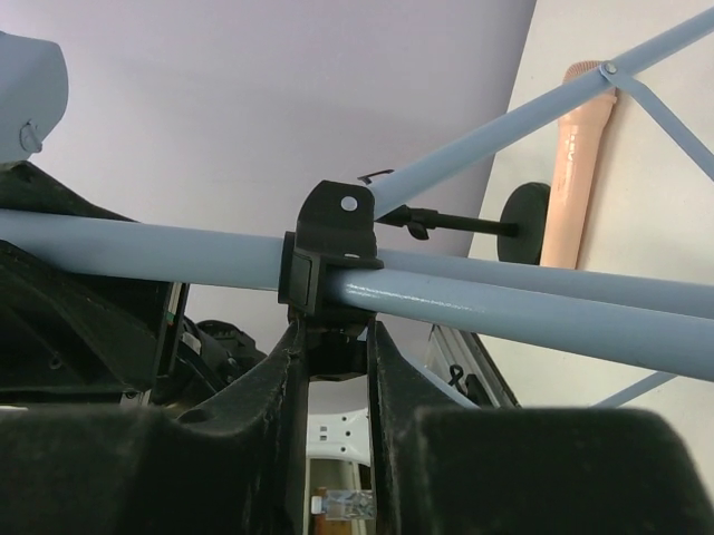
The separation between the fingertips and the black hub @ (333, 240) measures 3.4 cm.
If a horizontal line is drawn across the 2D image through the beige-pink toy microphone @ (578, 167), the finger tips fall below it.
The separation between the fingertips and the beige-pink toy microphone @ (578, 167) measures 33.7 cm.
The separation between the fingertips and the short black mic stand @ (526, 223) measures 39.9 cm.
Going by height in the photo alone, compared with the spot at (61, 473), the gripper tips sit higher.
